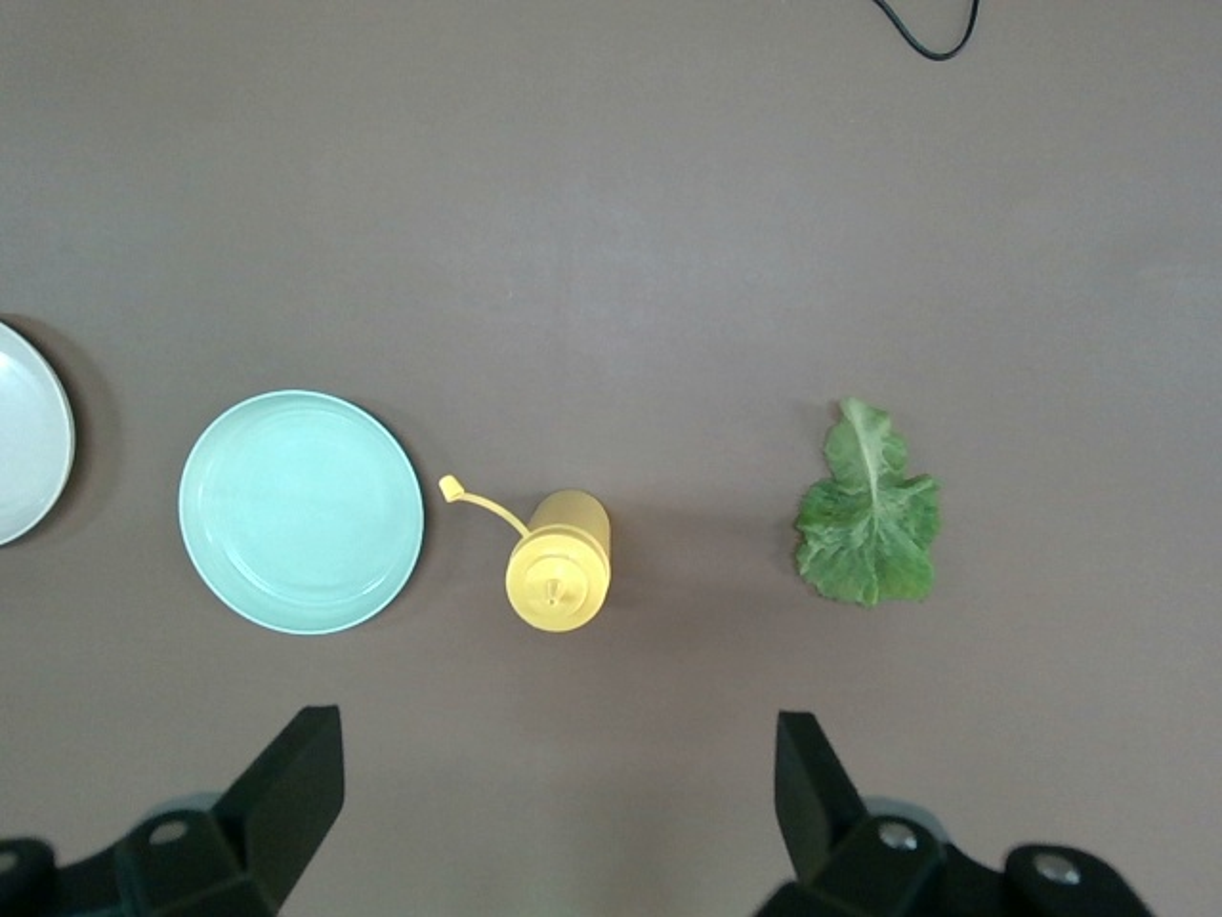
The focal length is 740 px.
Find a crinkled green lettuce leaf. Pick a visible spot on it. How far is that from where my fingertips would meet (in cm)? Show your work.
Where the fingertips would meet: pixel (566, 730), depth: about 16.4 cm
Crinkled green lettuce leaf: pixel (869, 512), depth: about 58.3 cm
Ahead = object depth - fingertip depth = 58.3 - 16.4 = 41.9 cm
Right of the fingertips: about 21.2 cm
Down from the fingertips: about -1.9 cm
Straight-line distance = sqrt(ahead^2 + right^2 + down^2) = sqrt(41.9^2 + 21.2^2 + (-1.9)^2) = 47.0 cm
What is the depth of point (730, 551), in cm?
60.8
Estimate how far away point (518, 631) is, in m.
0.62
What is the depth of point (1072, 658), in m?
0.61
